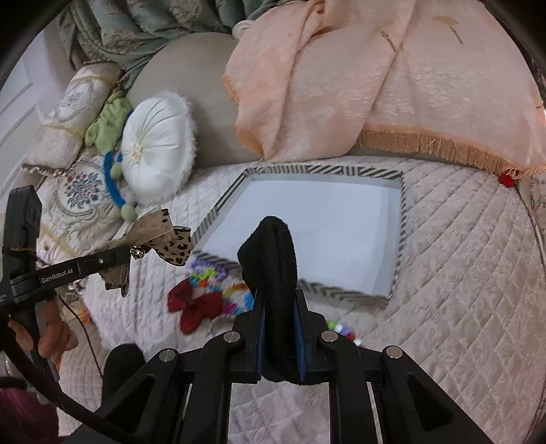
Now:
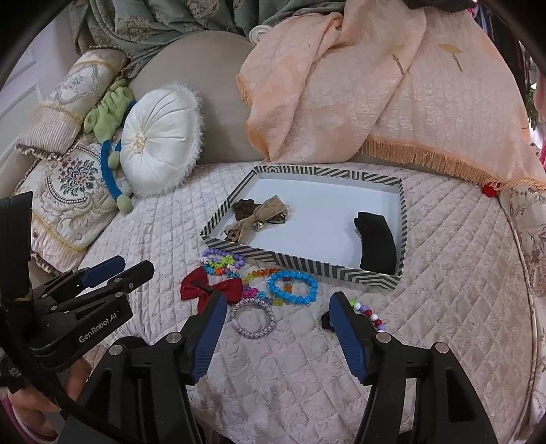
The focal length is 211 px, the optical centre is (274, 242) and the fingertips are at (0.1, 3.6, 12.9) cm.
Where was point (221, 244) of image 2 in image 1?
[205, 255]
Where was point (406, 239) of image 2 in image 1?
[404, 247]
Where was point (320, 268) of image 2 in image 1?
[298, 284]
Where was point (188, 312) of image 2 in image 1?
[173, 324]
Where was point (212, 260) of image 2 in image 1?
[197, 271]
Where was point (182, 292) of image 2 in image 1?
[169, 304]
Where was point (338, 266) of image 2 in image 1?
[316, 283]
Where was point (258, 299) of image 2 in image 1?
[235, 314]
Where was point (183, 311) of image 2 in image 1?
[169, 323]
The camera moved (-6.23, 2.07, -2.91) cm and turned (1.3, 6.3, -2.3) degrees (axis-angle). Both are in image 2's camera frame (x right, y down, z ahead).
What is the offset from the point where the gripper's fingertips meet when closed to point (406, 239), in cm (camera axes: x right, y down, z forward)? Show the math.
Same point in image 1: (404, 247)
Lens distortion: too large to triangulate
Depth by eye ≈ 25.5 cm
Right of the camera ≈ 18.5 cm
Down from the camera ≈ -0.3 cm
Offset = (right, down, depth) - fingertips = (18.5, -0.3, 25.5) - (0.1, 3.6, 12.9) = (18.4, -3.9, 12.6) cm
Between the fingers? no
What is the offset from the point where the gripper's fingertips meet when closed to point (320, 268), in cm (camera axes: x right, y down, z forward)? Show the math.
Same point in image 1: (298, 284)
Lens distortion: small
Without the rotation = (298, 284) rotated by (-1.3, -6.3, 2.3) degrees = (273, 289)
Disparity in x = 273 - 320 = -47 px
Pixels from centre = 273 - 274 = -1 px
Depth = (focal length × move right - pixels from centre × move ahead) / disparity = (211 × (-6.23) - (-1) × (-2.91)) / (-47) = (-1314.53 - 2.91) / (-47) = -1317.44 / (-47) = 28.0 cm
Right of the camera ≈ 6.2 cm
Down from the camera ≈ 3.6 cm
Offset = (right, down, depth) - fingertips = (6.2, 3.6, 28.0) - (0.1, 3.6, 12.9) = (6.1, 0.0, 15.1) cm
Between the fingers? no
